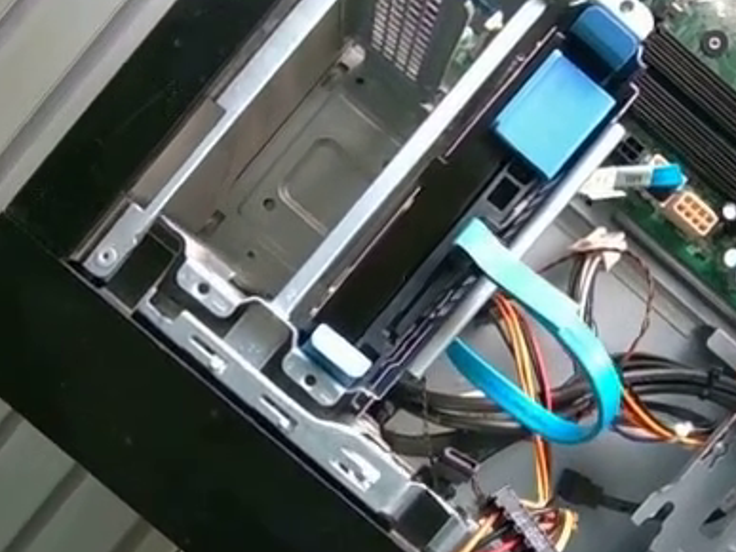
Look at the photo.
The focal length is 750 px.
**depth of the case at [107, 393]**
172 millimeters.

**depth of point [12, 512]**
339 millimeters.

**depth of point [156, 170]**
180 millimeters.

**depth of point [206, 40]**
179 millimeters.

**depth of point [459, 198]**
199 millimeters.

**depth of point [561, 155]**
197 millimeters.

